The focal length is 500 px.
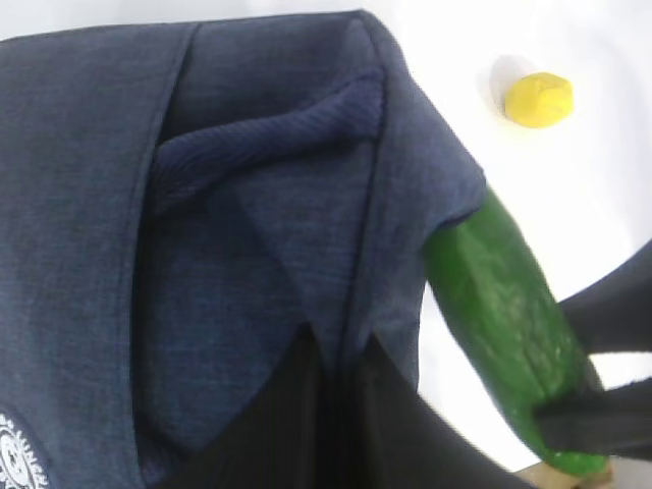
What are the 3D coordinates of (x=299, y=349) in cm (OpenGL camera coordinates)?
(-0.5, -2.5, -10.1)

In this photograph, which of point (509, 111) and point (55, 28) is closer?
point (55, 28)

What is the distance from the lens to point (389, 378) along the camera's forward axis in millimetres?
91

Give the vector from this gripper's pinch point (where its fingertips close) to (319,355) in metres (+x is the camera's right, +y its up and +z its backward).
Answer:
(-0.004, 0.007, 0.022)

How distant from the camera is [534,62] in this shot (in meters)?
0.492

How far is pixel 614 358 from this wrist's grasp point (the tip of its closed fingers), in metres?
0.512

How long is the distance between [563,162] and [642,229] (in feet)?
0.453

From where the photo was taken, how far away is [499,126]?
0.467 metres

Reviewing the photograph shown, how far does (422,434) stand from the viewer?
0.073m

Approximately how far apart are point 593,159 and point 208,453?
1.801ft

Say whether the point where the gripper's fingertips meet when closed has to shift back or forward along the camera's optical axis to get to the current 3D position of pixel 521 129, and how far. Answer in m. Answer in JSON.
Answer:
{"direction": "forward", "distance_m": 0.359}

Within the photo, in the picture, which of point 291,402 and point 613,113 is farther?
point 613,113

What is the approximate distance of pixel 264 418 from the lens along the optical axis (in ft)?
0.256

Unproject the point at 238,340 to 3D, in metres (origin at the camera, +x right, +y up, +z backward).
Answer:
(-0.020, -0.026, -0.116)

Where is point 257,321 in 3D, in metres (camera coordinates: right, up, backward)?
(-0.016, -0.022, -0.116)

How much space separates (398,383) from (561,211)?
0.468 meters

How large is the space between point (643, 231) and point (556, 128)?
0.546 ft

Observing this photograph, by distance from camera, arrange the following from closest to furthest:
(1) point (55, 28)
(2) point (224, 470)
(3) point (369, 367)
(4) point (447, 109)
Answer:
(2) point (224, 470), (3) point (369, 367), (1) point (55, 28), (4) point (447, 109)

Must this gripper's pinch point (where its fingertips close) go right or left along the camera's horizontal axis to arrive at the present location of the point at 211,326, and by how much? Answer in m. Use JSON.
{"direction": "left", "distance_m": 0.029}

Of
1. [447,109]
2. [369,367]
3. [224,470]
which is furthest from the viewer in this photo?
[447,109]

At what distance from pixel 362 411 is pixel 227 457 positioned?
23mm

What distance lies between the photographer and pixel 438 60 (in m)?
0.439

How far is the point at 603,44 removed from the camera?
537mm

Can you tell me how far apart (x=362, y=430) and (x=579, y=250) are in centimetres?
49.9

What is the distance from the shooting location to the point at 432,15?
44.0 centimetres

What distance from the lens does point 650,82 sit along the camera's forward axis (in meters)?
0.570
